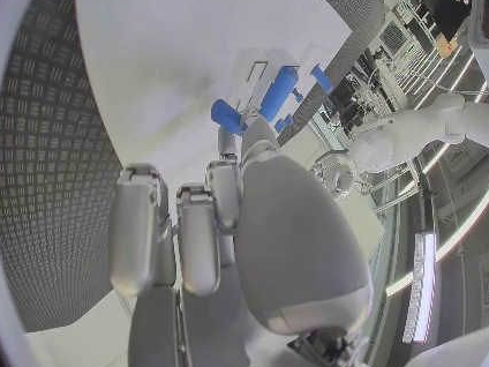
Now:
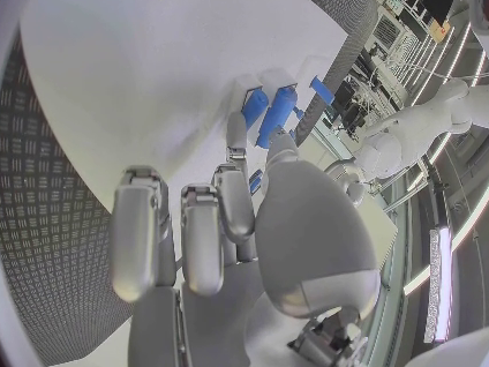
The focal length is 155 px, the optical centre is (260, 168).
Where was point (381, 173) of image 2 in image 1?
[371, 168]
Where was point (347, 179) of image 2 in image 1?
[339, 169]
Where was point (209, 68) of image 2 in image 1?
[223, 36]
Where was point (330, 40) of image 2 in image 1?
[334, 34]
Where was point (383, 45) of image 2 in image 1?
[388, 50]
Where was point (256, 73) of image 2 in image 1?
[263, 49]
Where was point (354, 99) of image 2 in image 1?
[354, 98]
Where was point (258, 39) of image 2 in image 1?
[268, 19]
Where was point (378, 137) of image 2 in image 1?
[372, 133]
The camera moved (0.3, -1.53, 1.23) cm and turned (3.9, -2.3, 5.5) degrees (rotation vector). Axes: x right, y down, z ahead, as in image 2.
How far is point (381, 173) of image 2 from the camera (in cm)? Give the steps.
In image 1: (371, 168)
Lens distortion: too large to triangulate
Estimated depth ≈ 30.6 cm
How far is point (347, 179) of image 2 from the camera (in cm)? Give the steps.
In image 1: (339, 169)
Lens distortion: too large to triangulate
Estimated depth ≈ 34.6 cm
